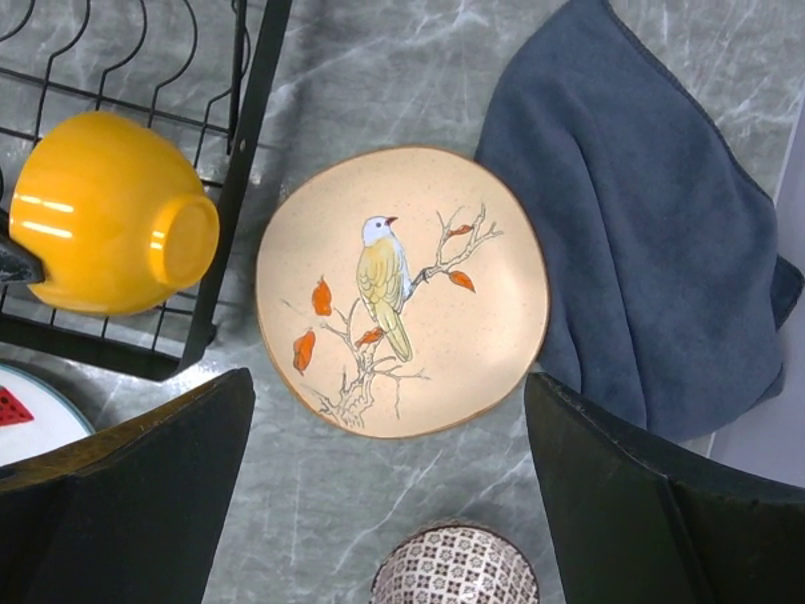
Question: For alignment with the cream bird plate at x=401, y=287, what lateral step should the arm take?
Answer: For the cream bird plate at x=401, y=287: 0.2 centimeters right.

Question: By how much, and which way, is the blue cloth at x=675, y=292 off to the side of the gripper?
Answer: Best guess: 20.1 centimeters right.

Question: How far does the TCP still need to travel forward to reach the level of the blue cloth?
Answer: Around 17.8 centimeters to go.

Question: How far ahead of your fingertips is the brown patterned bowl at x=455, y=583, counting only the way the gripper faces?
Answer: Approx. 0.9 centimeters.

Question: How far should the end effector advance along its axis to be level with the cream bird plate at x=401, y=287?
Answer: 17.6 centimeters ahead.

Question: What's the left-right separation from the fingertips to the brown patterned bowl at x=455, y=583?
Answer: Should be 4.0 centimeters right.

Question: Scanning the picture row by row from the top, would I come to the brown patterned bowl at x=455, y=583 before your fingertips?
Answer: No.

